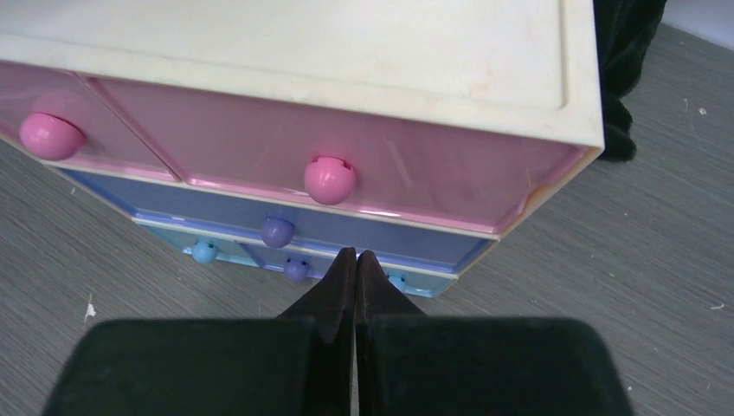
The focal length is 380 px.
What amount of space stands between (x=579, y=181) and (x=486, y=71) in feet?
0.99

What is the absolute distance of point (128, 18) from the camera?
4.53 inches

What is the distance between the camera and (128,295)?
31.9 centimetres

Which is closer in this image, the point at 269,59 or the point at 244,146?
the point at 269,59

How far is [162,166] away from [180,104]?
0.06 metres

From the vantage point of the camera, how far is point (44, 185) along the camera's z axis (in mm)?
357

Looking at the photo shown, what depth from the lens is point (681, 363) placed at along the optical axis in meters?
0.30

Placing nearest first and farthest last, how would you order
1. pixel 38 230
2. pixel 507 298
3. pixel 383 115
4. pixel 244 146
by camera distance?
pixel 383 115
pixel 244 146
pixel 507 298
pixel 38 230

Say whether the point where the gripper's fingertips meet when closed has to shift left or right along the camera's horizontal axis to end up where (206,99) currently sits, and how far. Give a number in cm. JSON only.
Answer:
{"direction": "left", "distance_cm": 4.4}

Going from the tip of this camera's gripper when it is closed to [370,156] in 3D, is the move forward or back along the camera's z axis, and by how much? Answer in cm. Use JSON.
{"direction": "back", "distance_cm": 2.4}

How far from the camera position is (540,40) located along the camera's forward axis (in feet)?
0.37

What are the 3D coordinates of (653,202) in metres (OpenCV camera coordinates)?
(0.274, -0.010, 0.349)

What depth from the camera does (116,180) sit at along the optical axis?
0.18m

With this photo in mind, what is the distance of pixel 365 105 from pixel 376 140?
1.5cm

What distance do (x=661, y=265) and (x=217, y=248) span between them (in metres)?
0.38

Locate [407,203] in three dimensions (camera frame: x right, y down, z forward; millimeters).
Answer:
(18, -4, 152)

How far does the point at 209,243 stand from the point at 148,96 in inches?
7.00

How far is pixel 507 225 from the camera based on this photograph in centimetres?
14.7

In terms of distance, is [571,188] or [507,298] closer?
[507,298]

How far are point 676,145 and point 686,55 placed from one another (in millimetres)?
122

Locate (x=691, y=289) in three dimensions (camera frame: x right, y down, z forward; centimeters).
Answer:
(28.6, 6.6, 32.2)

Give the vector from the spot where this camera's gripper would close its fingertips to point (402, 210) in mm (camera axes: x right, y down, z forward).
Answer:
(20, -19, 10)

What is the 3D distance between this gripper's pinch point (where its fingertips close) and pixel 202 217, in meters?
0.11

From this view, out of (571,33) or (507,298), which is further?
(507,298)

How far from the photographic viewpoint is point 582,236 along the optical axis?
338 mm

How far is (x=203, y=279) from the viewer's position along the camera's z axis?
12.78 inches

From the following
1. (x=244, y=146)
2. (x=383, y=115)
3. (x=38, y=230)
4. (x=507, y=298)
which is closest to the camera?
(x=383, y=115)
